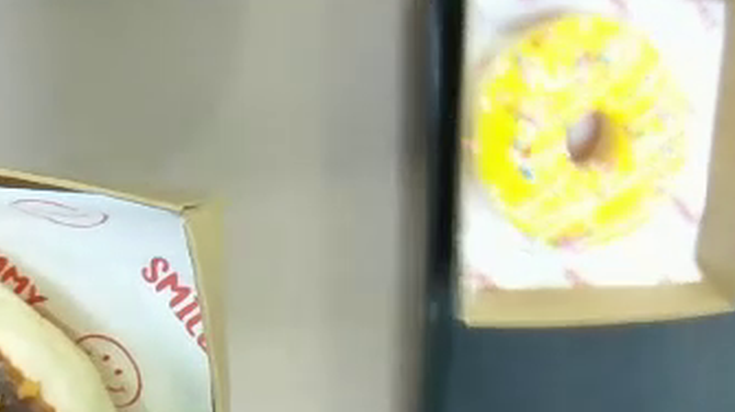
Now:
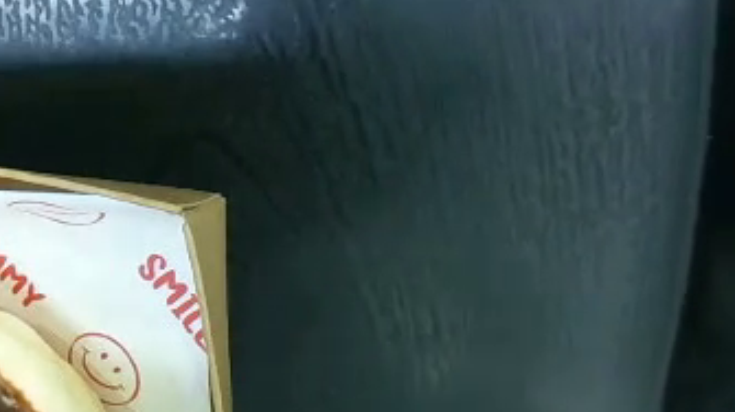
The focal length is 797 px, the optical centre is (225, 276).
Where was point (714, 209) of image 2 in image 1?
out of view
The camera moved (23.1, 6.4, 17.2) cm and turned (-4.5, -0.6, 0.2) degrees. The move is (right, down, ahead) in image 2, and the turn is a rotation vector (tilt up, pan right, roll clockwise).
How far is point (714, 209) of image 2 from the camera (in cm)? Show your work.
Match in image 1: out of view, so can't triangulate
Depth by eye ~ 18.5 cm
